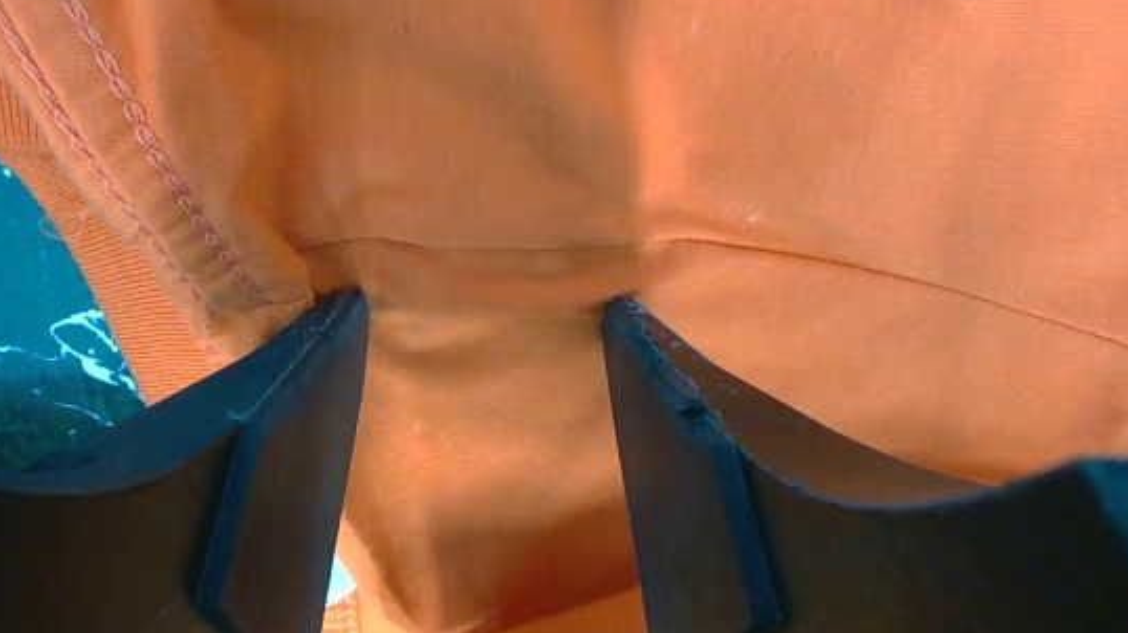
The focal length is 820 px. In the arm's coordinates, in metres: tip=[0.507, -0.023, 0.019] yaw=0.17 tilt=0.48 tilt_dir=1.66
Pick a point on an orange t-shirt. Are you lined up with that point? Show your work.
Orange t-shirt: at (497, 112)
Going straight down, the gripper lands at: (483, 314)
Offset right in the picture ≈ 0.002 m
Offset up in the picture ≈ 0.039 m
Picture right, in the arm's axes = (cos(yaw), sin(yaw)) = (cos(0.17), sin(0.17)) = (0.986, 0.169)
Picture up, in the arm's axes = (-sin(yaw), cos(yaw)) = (-0.169, 0.986)
Move = offset right × picture right + offset up × picture up = 0.002 × (0.986, 0.169) + 0.039 × (-0.169, 0.986) = (-0.005, 0.039) m
Goal = tip + move = (0.507, -0.023) + (-0.005, 0.039) = (0.502, 0.016) m
Length of the move = √((-0.005)² + 0.039²) = 0.039 m
Lined up (within 0.02 m)? 0.039 ≥ 0.02, so no
